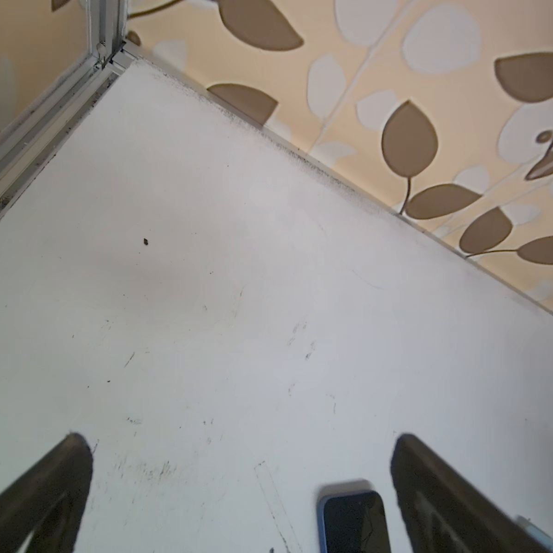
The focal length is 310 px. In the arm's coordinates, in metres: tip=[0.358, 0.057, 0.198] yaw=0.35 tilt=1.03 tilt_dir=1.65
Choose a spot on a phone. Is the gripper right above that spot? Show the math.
Phone: pixel (352, 526)
Where the gripper would land: (144, 458)
Error right in the picture ≈ 0.188 m
Error up in the picture ≈ -0.053 m
Picture right, in the arm's axes = (cos(yaw), sin(yaw)) = (cos(0.35), sin(0.35)) = (0.939, 0.343)
Picture up, in the arm's axes = (-sin(yaw), cos(yaw)) = (-0.343, 0.939)
Move = error right · picture right + error up · picture up = 0.188 · (0.939, 0.343) + (-0.053) · (-0.343, 0.939) = (0.195, 0.015) m
Target = tip + move = (0.358, 0.057) + (0.195, 0.015) = (0.553, 0.072) m
Distance to move = √(0.195² + 0.015²) = 0.196 m
Lined up (within 0.02 m)? 0.196 ≥ 0.02, so no
